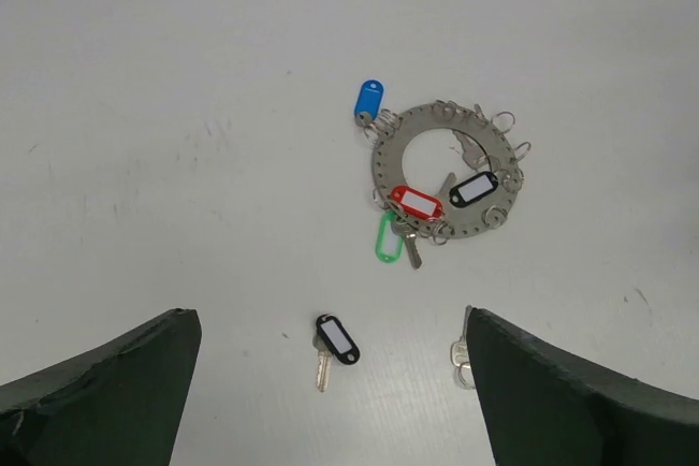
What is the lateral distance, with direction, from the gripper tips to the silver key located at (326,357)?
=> 0.2 in to the left
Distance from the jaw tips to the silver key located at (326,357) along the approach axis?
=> about 4.2 in
